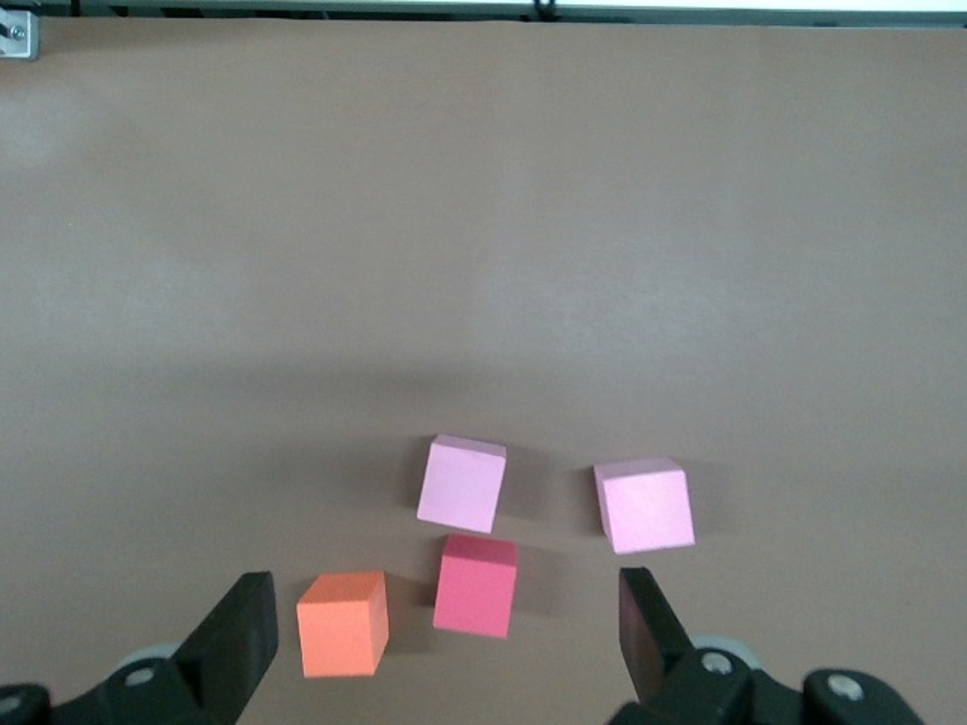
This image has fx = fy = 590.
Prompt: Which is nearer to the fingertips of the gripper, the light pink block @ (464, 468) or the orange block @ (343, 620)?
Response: light pink block

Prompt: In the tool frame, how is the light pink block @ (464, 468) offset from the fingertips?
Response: left 0.004 metres; down 0.057 metres; forward 0.293 metres

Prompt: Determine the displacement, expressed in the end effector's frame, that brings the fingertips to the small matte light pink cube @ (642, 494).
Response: right 0.135 metres; down 0.075 metres; forward 0.283 metres

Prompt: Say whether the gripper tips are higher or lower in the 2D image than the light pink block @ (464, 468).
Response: lower

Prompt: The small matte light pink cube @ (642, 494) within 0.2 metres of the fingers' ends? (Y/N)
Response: N

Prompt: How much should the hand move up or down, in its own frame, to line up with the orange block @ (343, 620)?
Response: down 0.181 metres

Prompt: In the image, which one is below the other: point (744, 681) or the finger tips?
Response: point (744, 681)

